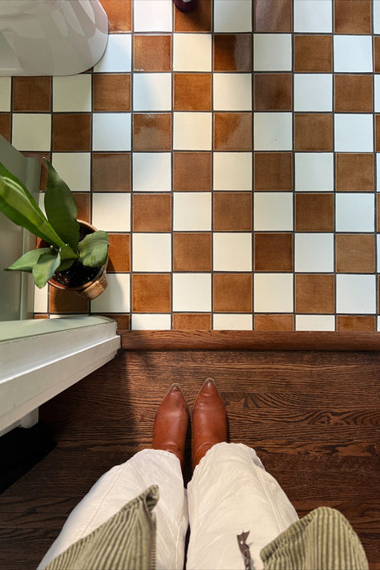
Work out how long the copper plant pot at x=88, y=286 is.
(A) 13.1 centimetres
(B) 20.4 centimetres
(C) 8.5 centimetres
B
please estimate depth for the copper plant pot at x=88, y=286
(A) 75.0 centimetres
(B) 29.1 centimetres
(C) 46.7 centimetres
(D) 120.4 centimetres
D
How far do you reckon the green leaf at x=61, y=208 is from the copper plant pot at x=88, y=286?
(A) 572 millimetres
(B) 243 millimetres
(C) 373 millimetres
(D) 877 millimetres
B
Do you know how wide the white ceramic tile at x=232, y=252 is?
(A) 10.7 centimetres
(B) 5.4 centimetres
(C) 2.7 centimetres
A
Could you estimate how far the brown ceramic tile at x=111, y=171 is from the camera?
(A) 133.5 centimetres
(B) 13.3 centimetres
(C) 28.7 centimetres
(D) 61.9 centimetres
A
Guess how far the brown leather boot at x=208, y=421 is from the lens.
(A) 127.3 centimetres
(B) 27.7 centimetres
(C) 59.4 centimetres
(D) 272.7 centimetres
A
